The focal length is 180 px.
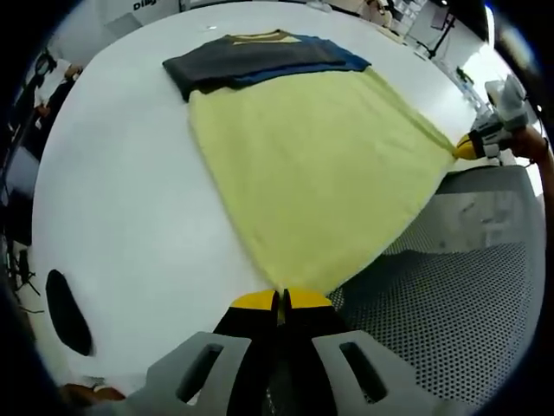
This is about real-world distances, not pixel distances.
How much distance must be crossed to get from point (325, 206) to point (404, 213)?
96 mm

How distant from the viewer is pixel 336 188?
15.7 cm

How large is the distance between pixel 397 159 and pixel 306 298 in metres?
0.192

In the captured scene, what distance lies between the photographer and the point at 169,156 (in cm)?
14.4

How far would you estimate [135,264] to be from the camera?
0.111 metres

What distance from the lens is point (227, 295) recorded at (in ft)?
0.387

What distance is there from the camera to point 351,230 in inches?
5.77

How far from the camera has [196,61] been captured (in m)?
0.181

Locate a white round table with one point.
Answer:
(122,198)

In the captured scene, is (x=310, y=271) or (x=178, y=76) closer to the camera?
(x=310, y=271)

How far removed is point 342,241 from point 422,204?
12.8 centimetres

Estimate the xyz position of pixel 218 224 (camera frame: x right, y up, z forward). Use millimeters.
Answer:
(-47, -13, 133)

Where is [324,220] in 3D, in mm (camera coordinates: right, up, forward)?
(35, -10, 146)

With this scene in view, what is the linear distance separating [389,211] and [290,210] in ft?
0.334

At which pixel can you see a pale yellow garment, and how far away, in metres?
(311, 165), 0.160 metres

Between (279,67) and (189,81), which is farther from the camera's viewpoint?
(279,67)

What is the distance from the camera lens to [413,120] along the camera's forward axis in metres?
0.228

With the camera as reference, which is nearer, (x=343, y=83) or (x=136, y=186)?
(x=136, y=186)

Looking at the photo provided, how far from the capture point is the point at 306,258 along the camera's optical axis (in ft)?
0.432
